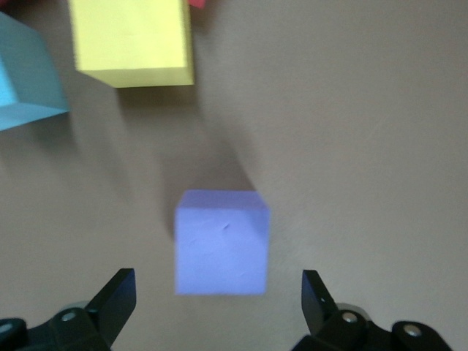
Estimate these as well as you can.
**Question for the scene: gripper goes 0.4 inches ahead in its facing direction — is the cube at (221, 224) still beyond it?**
Yes

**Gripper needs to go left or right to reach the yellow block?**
Left!

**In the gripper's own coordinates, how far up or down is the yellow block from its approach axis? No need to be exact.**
6 inches up in the wrist view.

